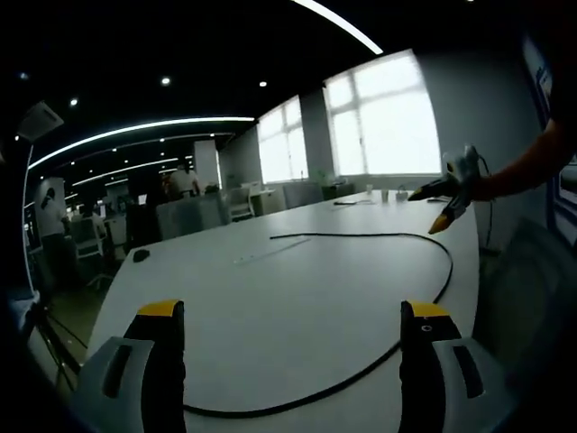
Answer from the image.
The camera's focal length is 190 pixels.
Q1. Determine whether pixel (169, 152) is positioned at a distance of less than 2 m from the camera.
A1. no

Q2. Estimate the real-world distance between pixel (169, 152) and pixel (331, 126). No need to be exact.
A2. 5.5 m

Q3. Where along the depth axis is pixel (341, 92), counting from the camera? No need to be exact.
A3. 2.6 m

